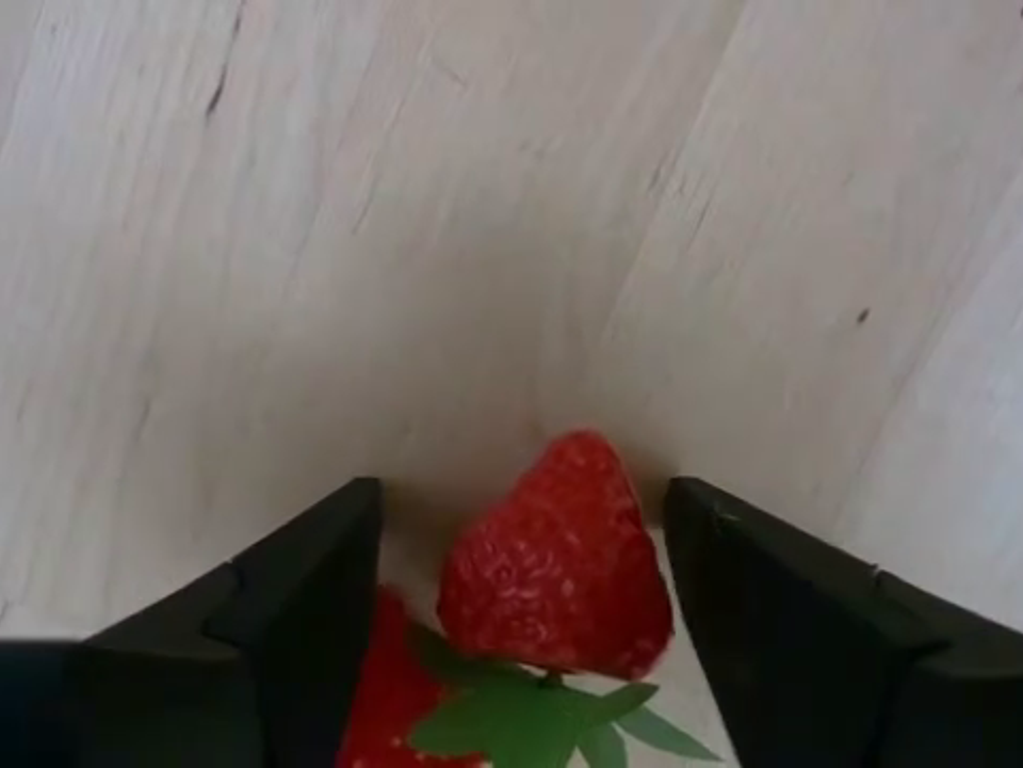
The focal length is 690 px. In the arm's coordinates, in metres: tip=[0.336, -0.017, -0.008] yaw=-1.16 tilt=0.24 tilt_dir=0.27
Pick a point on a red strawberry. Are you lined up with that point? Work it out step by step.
Red strawberry: at (553, 604)
Spot straight below the gripper: (506, 512)
Gap right in the image ≈ 0.002 m
Gap up in the image ≈ -0.002 m
Image right, in the arm's axes = (cos(yaw), sin(yaw)) = (cos(-1.16), sin(-1.16)) = (0.399, -0.917)
Image up, in the arm's axes = (-sin(yaw), cos(yaw)) = (0.917, 0.399)
Move = gap right * image right + gap up * image up = 0.002 * (0.399, -0.917) + (-0.002) * (0.917, 0.399) = (-0.001, -0.003) m
Goal = tip + move = (0.336, -0.017) + (-0.001, -0.003) = (0.335, -0.020) m
Distance to move = sqrt((-0.001)^2 + (-0.003)^2) = 0.003 m
Lined up (within 0.02 m)? 0.003 < 0.02, so yes
